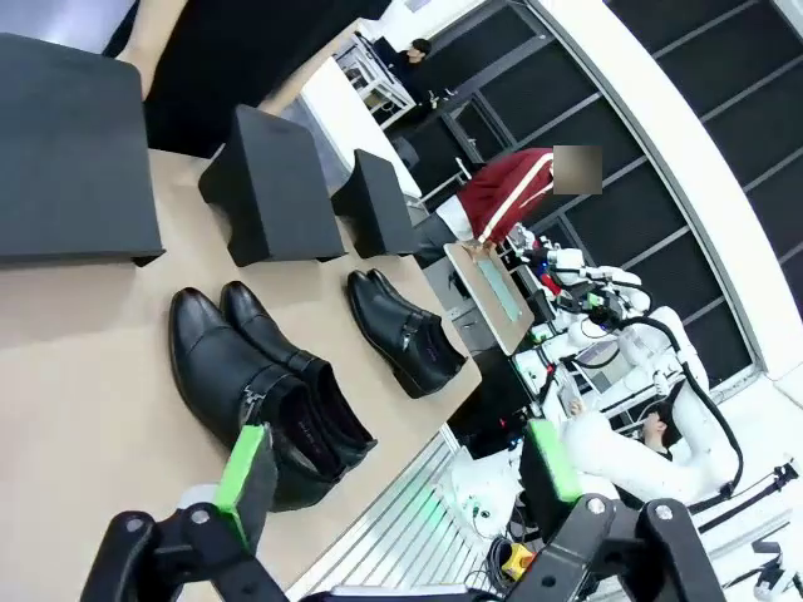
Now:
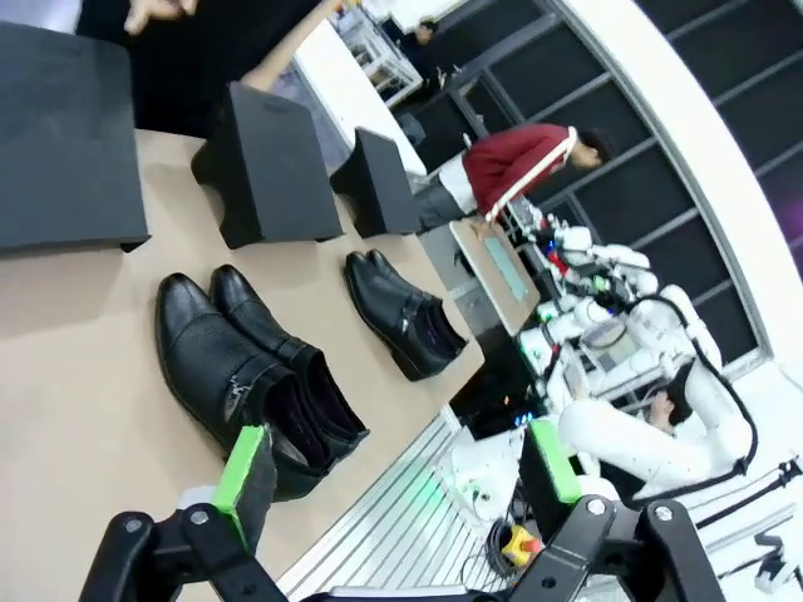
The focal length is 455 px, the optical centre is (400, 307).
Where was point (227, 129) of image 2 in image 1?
[234, 151]
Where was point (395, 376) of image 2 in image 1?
[398, 393]
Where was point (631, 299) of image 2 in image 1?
[624, 316]
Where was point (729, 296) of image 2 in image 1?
[722, 313]
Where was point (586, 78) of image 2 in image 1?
[577, 98]
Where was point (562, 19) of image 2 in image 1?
[552, 40]
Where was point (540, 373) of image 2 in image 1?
[535, 393]
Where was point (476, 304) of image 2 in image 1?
[471, 325]
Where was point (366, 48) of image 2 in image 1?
[360, 72]
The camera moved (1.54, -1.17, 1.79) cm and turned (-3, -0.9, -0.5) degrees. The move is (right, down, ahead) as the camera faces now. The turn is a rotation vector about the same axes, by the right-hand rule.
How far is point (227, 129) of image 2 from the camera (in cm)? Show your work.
In image 1: (234, 151)
Lens distortion: too large to triangulate
Depth by eye: about 57.3 cm
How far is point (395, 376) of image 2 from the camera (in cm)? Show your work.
In image 1: (398, 393)
Lens distortion: small
Without the rotation = (398, 393) rotated by (3, 0.9, 0.5) degrees = (404, 369)
Parallax in x = 404 - 395 = 9 px, too small to triangulate
Depth by eye: about 79.2 cm
